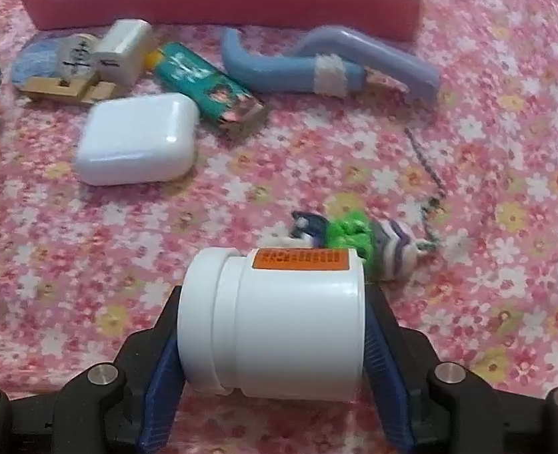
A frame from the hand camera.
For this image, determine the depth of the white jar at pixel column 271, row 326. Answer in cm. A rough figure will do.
Roughly 9 cm
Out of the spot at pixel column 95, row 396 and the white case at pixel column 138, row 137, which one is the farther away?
The white case at pixel column 138, row 137
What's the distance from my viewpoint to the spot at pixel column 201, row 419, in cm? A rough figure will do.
Roughly 12 cm
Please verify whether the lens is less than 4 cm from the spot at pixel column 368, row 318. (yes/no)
No
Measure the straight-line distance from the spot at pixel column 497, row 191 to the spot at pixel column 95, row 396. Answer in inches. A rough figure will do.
Roughly 6 in
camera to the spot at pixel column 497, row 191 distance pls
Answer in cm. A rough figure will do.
Roughly 15 cm
